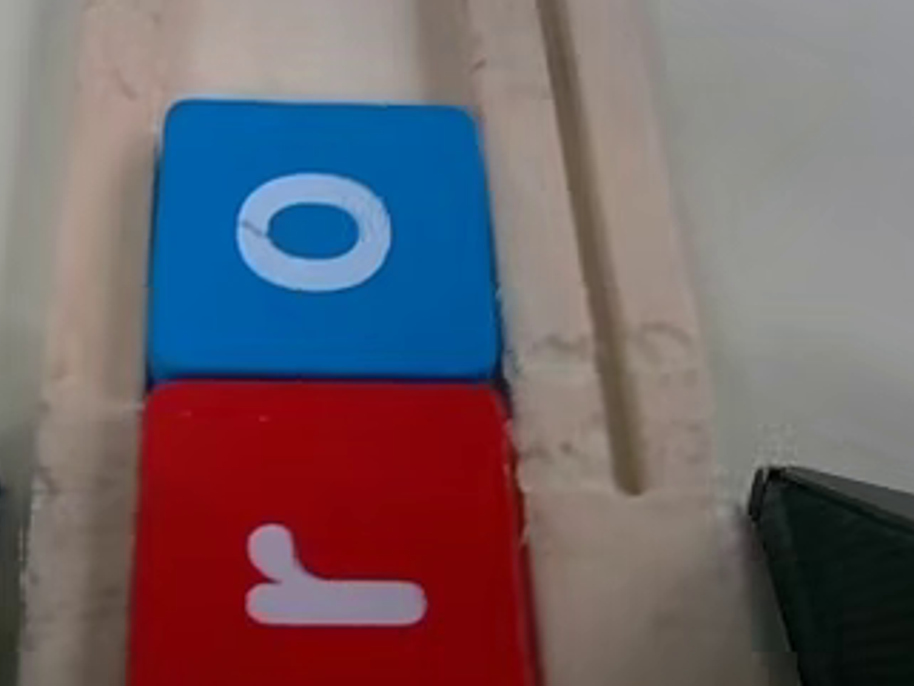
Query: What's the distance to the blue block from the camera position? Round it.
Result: 10 cm
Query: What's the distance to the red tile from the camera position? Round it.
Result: 9 cm
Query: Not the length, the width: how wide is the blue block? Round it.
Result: 3 cm
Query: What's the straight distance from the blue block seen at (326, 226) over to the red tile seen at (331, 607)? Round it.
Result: 4 cm
